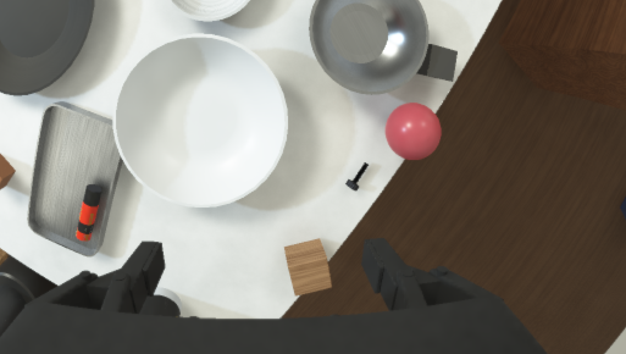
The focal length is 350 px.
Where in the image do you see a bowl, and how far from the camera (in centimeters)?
(200,120), 32.4 centimeters

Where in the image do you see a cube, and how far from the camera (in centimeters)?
[438, 62], 31.9 centimeters

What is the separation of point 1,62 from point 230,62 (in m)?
0.253

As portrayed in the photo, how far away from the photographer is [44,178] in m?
0.310

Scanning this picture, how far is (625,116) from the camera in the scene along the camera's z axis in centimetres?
154.7

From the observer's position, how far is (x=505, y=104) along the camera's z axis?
1.351 m

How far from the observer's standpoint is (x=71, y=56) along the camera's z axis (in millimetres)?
260

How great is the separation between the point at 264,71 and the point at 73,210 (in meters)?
0.263

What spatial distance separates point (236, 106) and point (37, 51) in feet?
0.726

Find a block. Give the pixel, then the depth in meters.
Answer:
[308,266], 0.358 meters

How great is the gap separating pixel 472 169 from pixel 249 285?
1286 mm

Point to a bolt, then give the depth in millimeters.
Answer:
[356, 178], 369 millimeters

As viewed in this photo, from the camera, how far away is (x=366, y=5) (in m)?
0.314

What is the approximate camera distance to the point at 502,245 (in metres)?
1.619

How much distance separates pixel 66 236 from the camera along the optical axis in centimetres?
33.8

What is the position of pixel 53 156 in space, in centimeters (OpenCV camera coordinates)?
(-27.6, -2.1, 30.5)

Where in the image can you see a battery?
(88,211)

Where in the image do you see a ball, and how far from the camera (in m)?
(413, 131), 0.314 m

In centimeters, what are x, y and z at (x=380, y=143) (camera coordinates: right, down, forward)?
(7.2, -3.5, 37.0)

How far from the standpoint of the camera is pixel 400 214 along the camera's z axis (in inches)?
56.22
